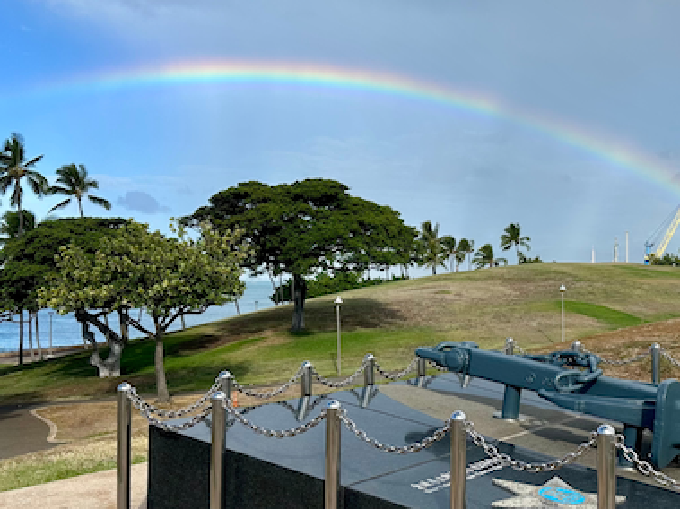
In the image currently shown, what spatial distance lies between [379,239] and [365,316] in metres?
7.81

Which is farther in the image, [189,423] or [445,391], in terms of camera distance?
[445,391]

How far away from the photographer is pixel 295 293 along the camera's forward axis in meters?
49.7

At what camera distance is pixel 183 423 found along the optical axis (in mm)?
7635

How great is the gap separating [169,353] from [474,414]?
42350mm

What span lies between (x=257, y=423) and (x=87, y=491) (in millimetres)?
3820

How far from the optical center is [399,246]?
4479cm

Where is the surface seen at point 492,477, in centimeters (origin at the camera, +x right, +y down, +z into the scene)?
(132, 193, 659)

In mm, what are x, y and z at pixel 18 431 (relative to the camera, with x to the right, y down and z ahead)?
(-10399, 5839, 27340)

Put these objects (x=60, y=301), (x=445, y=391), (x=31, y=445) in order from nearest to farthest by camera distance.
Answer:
(x=445, y=391) → (x=31, y=445) → (x=60, y=301)

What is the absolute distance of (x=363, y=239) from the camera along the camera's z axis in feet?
145

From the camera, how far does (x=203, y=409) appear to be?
7.78 meters

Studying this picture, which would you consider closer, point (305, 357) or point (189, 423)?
point (189, 423)

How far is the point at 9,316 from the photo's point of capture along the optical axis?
51011mm

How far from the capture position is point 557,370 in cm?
733

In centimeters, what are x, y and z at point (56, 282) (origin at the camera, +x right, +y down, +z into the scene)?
(-1261, 129, 3748)

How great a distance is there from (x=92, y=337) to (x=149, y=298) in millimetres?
12695

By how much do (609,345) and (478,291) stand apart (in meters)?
33.4

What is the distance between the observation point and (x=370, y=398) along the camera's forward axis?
30.2ft

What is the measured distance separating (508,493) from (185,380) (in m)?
33.9

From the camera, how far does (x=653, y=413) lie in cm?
660

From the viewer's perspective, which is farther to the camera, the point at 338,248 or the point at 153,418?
the point at 338,248

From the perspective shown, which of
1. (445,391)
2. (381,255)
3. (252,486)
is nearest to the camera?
(252,486)
